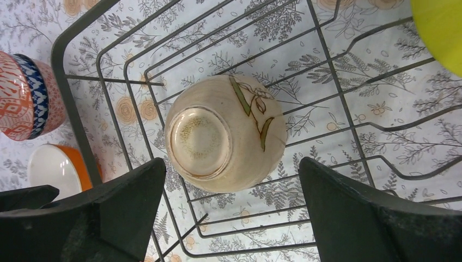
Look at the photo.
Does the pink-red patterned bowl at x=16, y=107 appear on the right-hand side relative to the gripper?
Nope.
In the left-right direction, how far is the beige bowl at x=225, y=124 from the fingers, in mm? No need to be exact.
5 mm to the left.
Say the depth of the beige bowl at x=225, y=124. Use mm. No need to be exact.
~171 mm.
